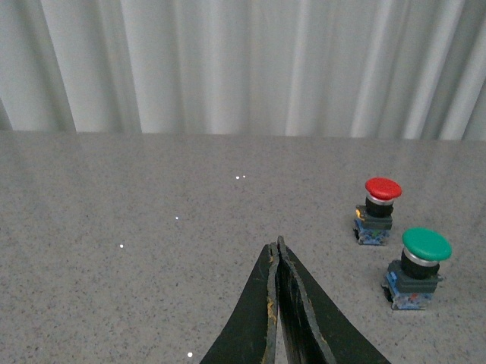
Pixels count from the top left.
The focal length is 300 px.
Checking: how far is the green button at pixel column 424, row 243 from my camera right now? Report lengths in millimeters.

248 millimetres

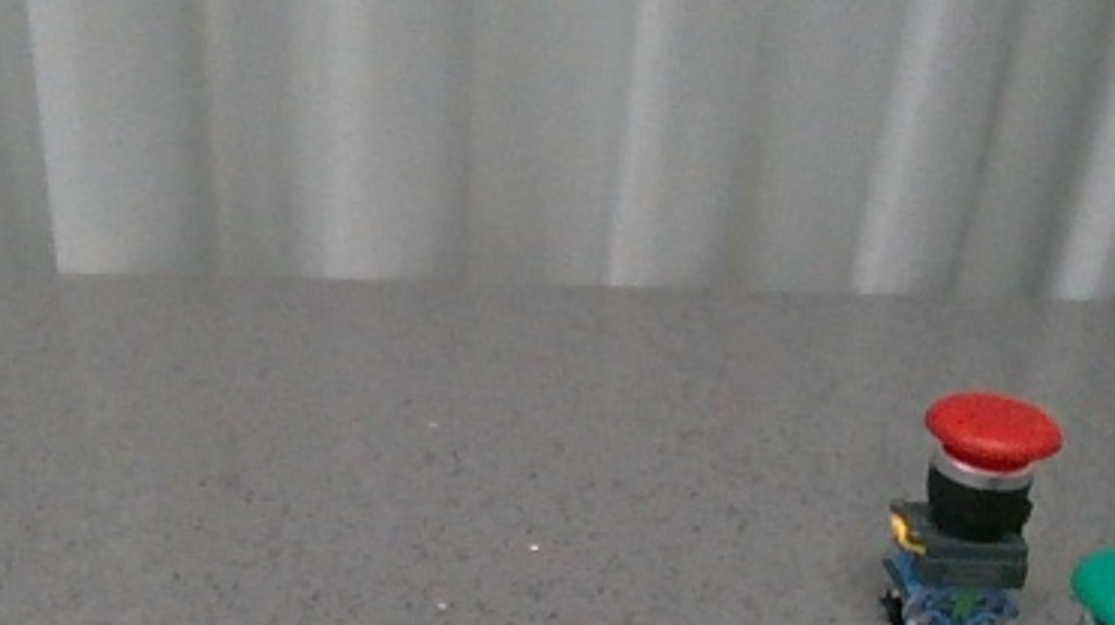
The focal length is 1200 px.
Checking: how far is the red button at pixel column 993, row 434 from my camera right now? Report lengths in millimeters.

343 millimetres

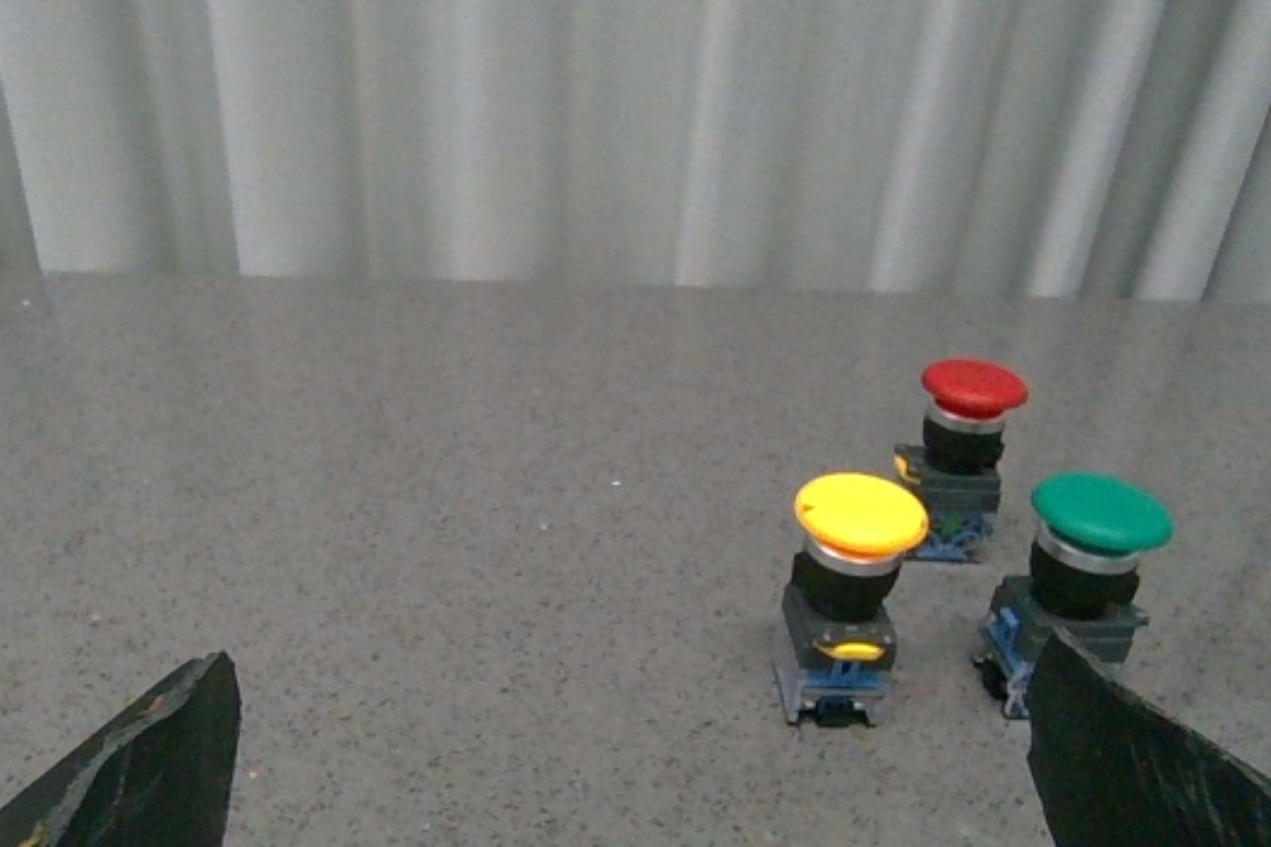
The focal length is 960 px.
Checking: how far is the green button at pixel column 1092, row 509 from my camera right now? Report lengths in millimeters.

278 millimetres

